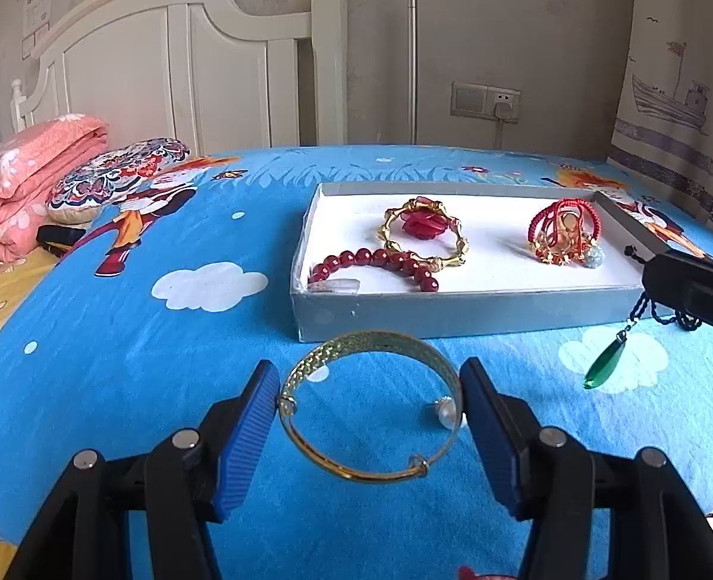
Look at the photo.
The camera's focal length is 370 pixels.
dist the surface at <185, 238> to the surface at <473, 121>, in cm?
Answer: 77.1 cm
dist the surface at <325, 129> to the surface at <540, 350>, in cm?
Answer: 80.0 cm
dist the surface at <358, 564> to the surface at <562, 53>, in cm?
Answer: 100.7 cm
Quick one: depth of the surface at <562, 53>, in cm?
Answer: 65.8 cm
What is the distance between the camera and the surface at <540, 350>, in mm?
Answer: 186 mm
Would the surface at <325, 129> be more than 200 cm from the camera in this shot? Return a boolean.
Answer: false
